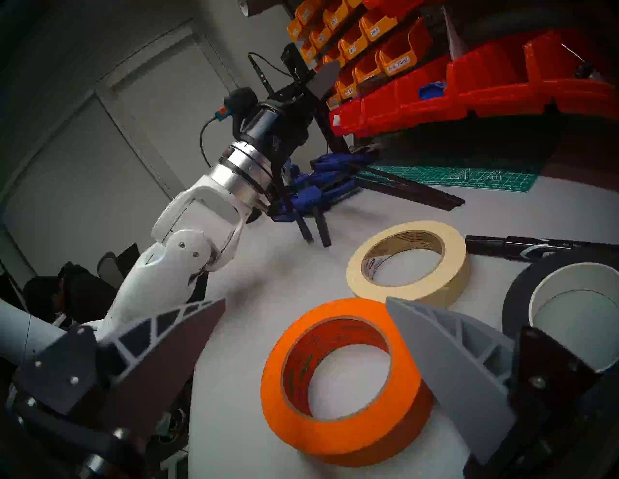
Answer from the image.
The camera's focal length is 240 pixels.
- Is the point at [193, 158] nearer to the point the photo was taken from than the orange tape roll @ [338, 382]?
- No
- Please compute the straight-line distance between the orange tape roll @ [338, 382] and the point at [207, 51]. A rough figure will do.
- 262 cm
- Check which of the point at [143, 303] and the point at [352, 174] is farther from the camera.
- The point at [352, 174]
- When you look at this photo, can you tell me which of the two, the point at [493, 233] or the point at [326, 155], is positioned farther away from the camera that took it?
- The point at [326, 155]
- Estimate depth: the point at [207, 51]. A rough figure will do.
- 186 cm
